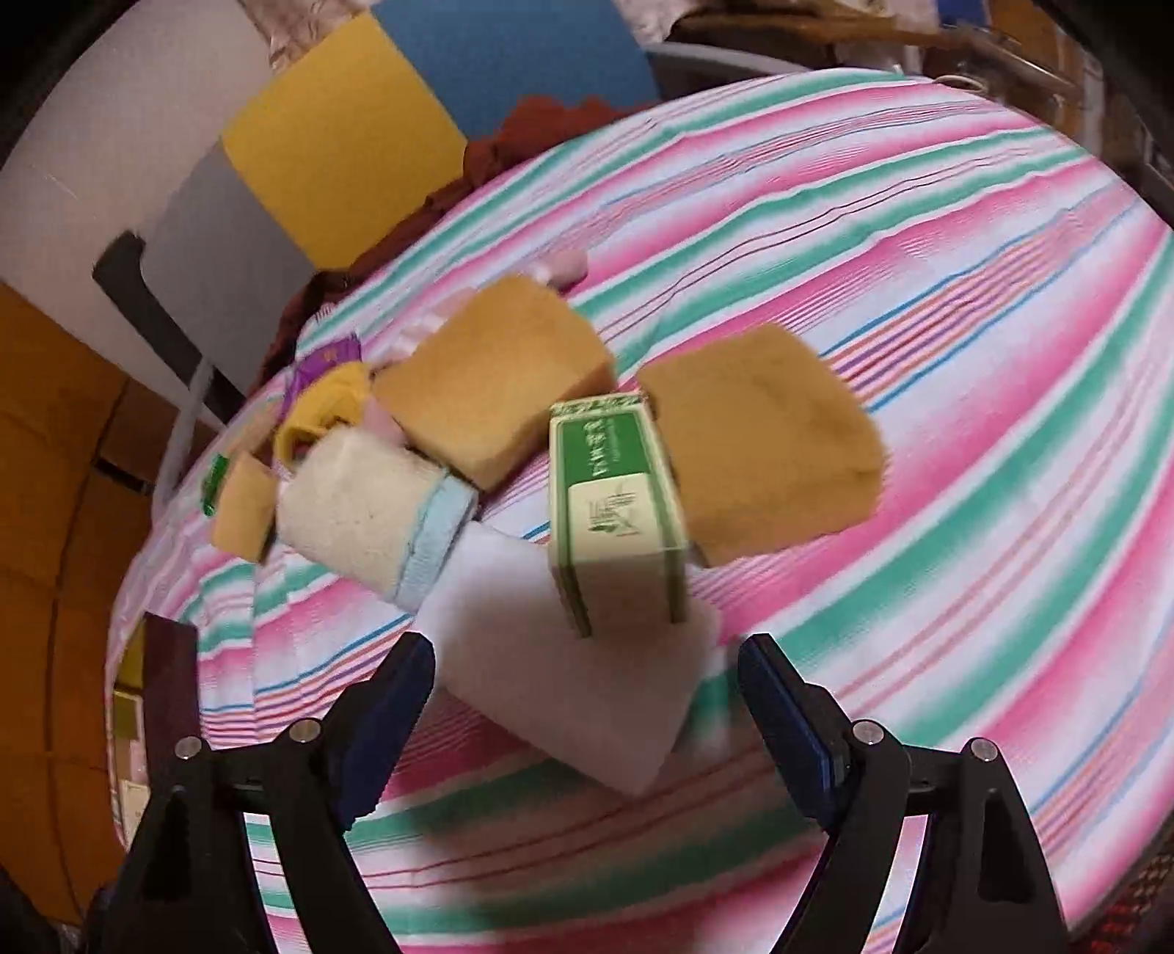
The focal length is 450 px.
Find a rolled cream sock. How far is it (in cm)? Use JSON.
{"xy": [367, 514], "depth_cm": 14.3}
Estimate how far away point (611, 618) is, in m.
0.111
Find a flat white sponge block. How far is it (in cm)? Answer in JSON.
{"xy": [566, 683], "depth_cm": 12.0}
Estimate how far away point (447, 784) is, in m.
0.136
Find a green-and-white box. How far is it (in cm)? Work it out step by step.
Position in the image: (617, 507)
Edges: (550, 522), (679, 502)
Size in pixels = sqrt((679 - 550)^2 + (522 - 502)^2) = 131 px
True size: about 3.0 cm
Distance = focal length * true size / size in pixels = 450 * 3.0 / 131 = 10.3 cm
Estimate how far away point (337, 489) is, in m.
0.143
